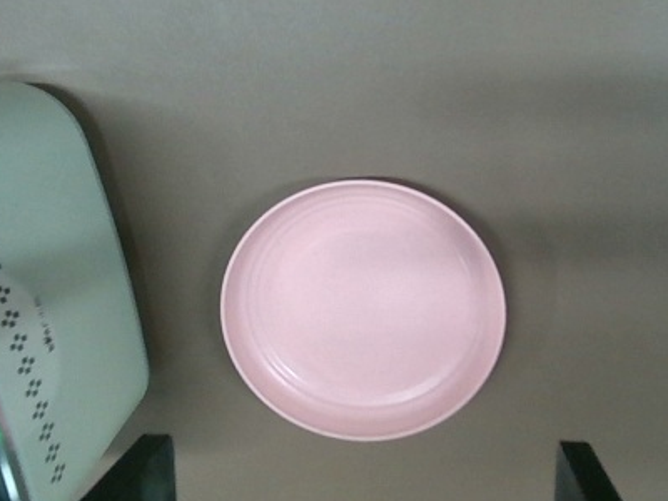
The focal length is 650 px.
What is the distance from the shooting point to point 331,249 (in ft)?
1.519

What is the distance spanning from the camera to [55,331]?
0.383 metres

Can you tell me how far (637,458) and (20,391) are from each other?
1.421ft

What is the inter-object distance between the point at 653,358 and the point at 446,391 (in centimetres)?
15.8

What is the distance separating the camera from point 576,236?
1.449ft

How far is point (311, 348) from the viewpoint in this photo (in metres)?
0.490

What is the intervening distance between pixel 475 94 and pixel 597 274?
15.7 cm

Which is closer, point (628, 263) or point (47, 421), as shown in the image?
point (47, 421)

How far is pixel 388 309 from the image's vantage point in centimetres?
47.3

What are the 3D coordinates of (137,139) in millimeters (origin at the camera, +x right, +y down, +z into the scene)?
(-133, -76, 457)

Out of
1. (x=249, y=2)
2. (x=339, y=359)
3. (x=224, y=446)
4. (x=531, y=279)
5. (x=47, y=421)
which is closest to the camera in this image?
(x=47, y=421)

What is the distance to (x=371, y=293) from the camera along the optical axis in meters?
0.470

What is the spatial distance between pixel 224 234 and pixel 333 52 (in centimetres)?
15.0

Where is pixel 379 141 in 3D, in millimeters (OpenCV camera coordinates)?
(32, -74, 438)

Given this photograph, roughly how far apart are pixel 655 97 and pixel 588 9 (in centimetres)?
7.4

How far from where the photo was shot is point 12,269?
0.350 m

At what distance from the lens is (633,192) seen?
0.427m

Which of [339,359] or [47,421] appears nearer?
[47,421]

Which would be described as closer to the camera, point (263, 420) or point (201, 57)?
point (201, 57)

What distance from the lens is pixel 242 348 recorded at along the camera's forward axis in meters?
0.483

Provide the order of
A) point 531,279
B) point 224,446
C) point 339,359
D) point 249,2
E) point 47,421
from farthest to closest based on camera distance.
point 224,446 → point 339,359 → point 531,279 → point 249,2 → point 47,421

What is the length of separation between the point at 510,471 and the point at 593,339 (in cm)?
13.0

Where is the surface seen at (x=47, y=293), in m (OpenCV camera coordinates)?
(-0.157, 0.023, 0.378)
